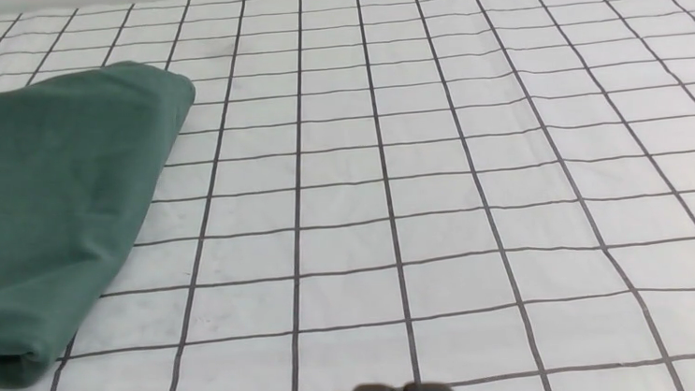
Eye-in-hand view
Looking through the camera, point [429, 30] is about 641 millimeters away.
Point [680, 332] appears at a camera distance of 339 millimeters.
Point [347, 152] is at a depth of 490 millimeters.
Point [552, 234] and point [347, 152] sit about 137 millimeters from each other.
A straight line from point [553, 92] to point [274, 376] would be 290 millimeters long.
